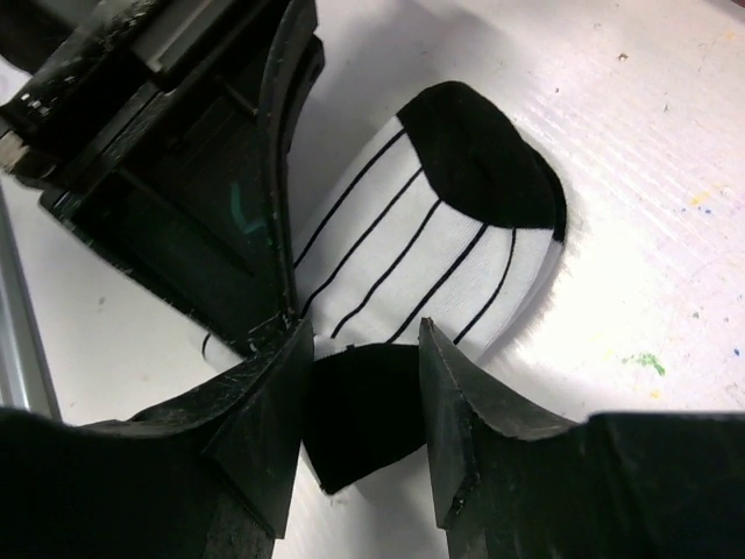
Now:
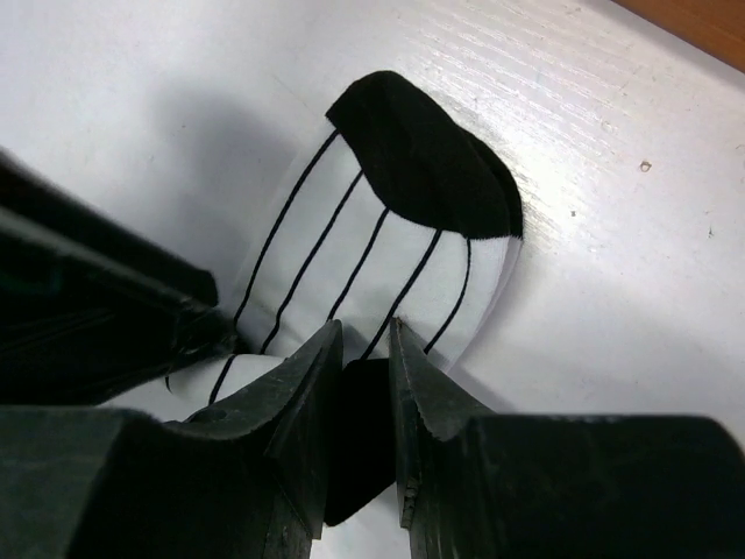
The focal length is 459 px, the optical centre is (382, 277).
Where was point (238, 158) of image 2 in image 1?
hidden
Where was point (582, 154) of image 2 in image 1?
[574, 46]
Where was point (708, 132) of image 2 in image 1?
[678, 33]
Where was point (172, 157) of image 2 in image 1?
hidden
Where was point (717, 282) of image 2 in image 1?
[665, 146]
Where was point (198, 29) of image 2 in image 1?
out of view
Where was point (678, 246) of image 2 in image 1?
[638, 117]
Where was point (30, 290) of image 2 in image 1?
moved
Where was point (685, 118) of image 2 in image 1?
[661, 22]
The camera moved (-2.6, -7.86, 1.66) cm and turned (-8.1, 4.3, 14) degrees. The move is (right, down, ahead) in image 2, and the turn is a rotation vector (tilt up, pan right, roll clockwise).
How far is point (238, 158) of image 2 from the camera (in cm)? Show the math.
In image 1: hidden, so can't triangulate
Depth by eye: about 17.5 cm
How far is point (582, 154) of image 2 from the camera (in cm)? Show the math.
In image 1: (574, 46)
Lens distortion: small
Without the rotation = (574, 46) rotated by (8.1, -4.3, -14) degrees = (478, -74)
Parallax in y = -74 - 154 = -228 px
Pixels from centre = -74 - 277 = -351 px
Depth = (focal length * move down - pixels from centre * move ahead) / parallax = (459 * (-7.86) - (-351) * 1.66) / (-228) = (-3607.74 - (-582.66)) / (-228) = -3025.08 / (-228) = 13.3 cm
